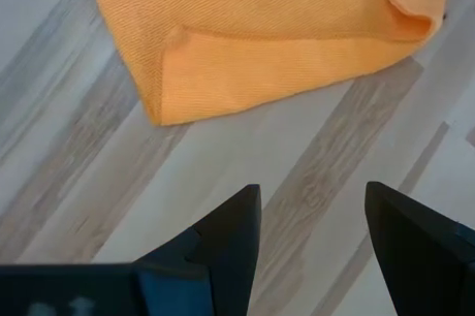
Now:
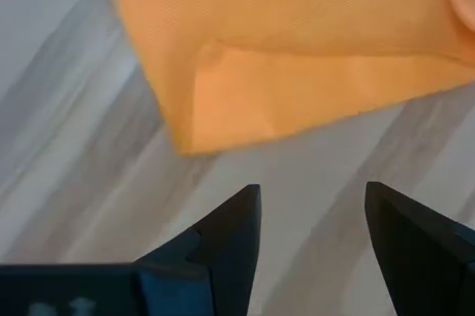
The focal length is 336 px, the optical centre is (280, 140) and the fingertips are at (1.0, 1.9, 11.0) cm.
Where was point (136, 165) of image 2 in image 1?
[116, 137]
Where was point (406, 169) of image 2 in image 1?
[354, 142]
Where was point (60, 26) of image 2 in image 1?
[48, 16]
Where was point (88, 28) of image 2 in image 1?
[72, 18]
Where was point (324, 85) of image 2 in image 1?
[280, 64]
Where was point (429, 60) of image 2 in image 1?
[369, 42]
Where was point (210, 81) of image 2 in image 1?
[179, 63]
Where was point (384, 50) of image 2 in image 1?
[330, 33]
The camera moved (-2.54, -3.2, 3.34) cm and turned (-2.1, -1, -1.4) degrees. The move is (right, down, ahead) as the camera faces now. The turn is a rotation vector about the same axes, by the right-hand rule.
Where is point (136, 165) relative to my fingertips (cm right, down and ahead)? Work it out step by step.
Same point in image 1: (116, 137)
Lens distortion: small
With the camera's turn undone = (116, 137) rotated by (2.1, 1, 1.4) degrees = (123, 121)
Disparity in y = 121 - 165 = -44 px
Pixels from centre = 121 - 140 = -19 px
Depth = (focal length * move down - pixels from centre * move ahead) / disparity = (336 * (-3.2) - (-19) * 3.34) / (-44) = (-1075.2 - (-63.46)) / (-44) = -1011.74 / (-44) = 23.0 cm
Right of the camera = (x - centre x) * depth / focal length = (136 - 280) * 23.0 / 336 = -9.9 cm
Down from the camera = (y - centre y) * depth / focal length = (165 - 140) * 23.0 / 336 = 1.7 cm
Offset = (right, down, depth) - fingertips = (-9.9, 1.7, 23.0) - (1.0, 1.9, 11.0) = (-10.9, -0.2, 12.0) cm
Between the fingers? no
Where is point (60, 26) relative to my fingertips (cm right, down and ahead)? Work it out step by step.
Same point in image 1: (48, 16)
Lens distortion: small
With the camera's turn undone = (48, 16) rotated by (2.1, 1, 1.4) degrees = (57, -2)
Disparity in y = -2 - 26 = -28 px
Pixels from centre = -2 - 140 = -142 px
Depth = (focal length * move down - pixels from centre * move ahead) / disparity = (336 * (-3.2) - (-142) * 3.34) / (-28) = (-1075.2 - (-474.28)) / (-28) = -600.92 / (-28) = 21.5 cm
Right of the camera ~ -14.3 cm
Down from the camera ~ -7.4 cm
Offset = (right, down, depth) - fingertips = (-14.3, -7.4, 21.5) - (1.0, 1.9, 11.0) = (-15.3, -9.3, 10.5) cm
Between the fingers? no
